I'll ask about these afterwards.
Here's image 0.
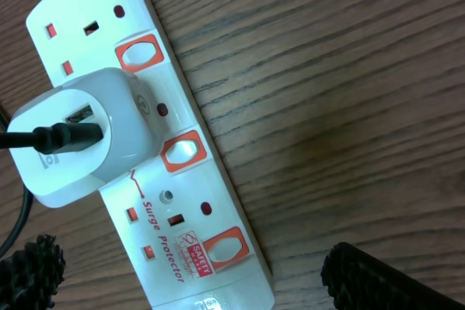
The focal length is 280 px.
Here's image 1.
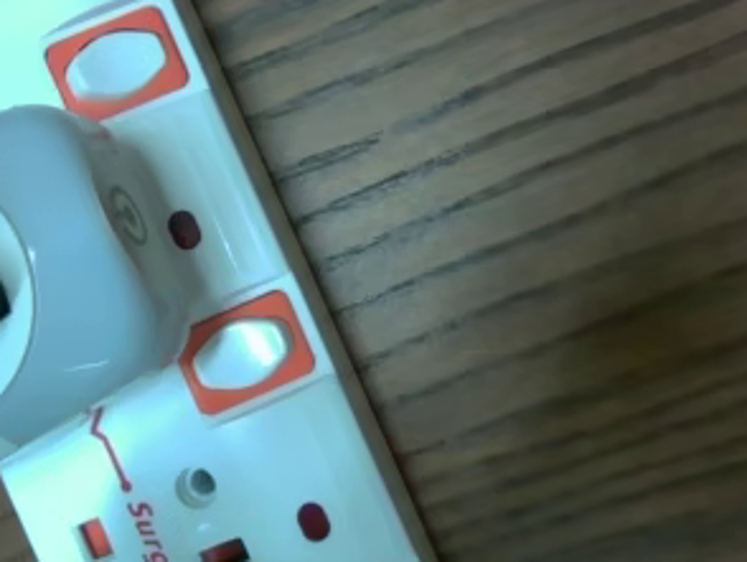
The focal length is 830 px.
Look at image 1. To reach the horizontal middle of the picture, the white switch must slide right.
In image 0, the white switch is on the left.
